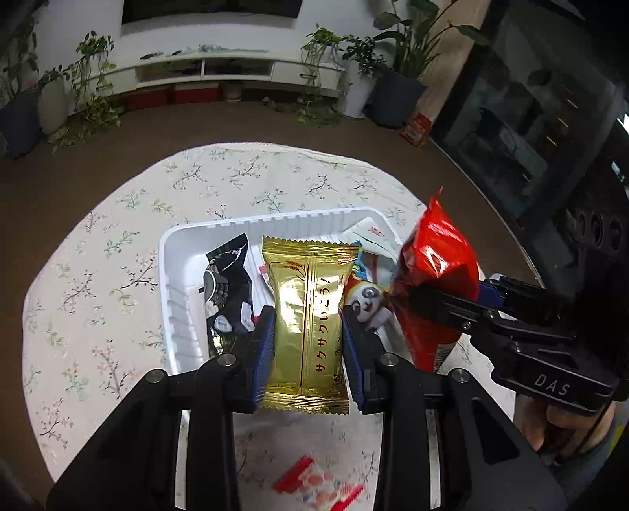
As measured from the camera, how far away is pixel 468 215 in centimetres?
158.1

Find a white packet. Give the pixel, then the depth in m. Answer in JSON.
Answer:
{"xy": [373, 232], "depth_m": 0.320}

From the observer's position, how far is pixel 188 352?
0.603 feet

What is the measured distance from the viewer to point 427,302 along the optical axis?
0.153 metres

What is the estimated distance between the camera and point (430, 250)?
14.3cm

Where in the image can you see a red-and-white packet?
(318, 482)

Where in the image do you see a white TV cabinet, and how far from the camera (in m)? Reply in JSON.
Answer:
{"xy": [220, 67], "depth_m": 1.388}

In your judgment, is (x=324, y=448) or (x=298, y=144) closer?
(x=324, y=448)

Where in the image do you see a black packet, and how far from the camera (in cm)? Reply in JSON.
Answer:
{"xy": [228, 291], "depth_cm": 19.7}

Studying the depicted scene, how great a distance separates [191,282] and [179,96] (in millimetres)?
1905

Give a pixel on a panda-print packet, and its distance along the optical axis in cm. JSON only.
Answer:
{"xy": [370, 295], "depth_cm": 21.9}

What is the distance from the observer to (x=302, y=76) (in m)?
1.533

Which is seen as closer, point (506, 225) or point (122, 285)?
point (122, 285)

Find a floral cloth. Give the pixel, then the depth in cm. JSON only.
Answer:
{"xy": [118, 235], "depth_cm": 23.7}

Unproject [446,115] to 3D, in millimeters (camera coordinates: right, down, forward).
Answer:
(1628, -1607, 2171)

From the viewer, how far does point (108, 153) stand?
0.983 metres

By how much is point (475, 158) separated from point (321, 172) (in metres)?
2.768

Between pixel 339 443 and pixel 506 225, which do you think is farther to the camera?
pixel 506 225

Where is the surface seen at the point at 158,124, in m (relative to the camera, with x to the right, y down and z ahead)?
(-0.993, -0.857, 1.237)

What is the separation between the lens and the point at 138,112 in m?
1.299

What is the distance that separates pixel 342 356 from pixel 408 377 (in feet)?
0.155

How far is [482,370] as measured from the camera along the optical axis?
25.0 centimetres

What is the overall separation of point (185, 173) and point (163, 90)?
1.717 metres
